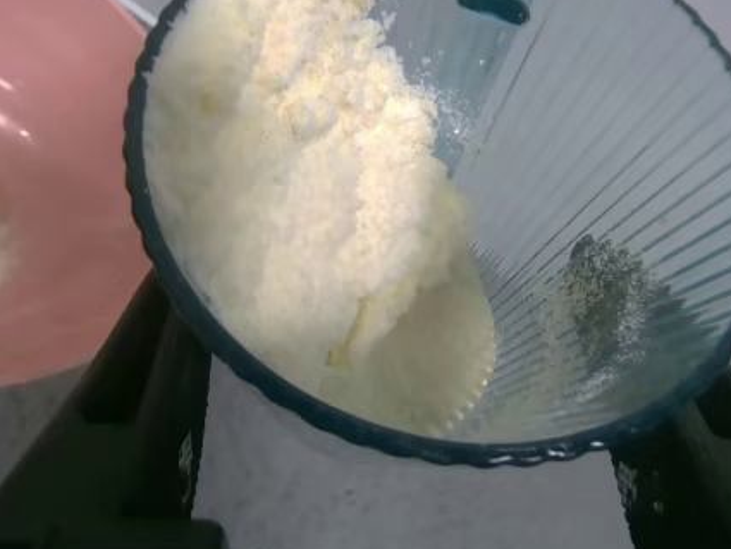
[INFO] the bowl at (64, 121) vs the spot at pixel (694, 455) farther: The bowl at (64, 121).
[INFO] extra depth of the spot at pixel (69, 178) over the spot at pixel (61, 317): 1.3 in.
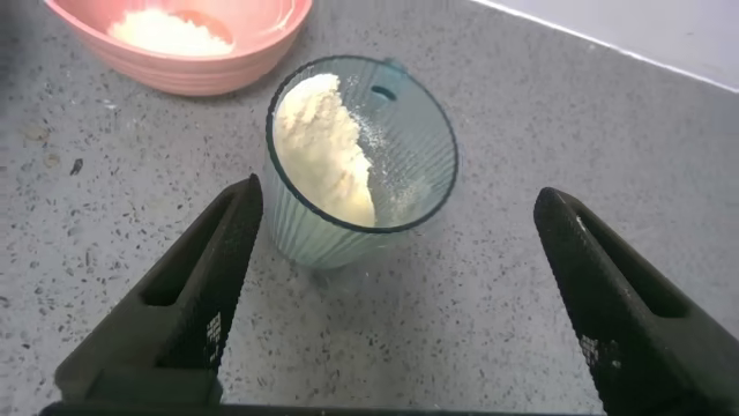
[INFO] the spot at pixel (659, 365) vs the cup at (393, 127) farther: The cup at (393, 127).
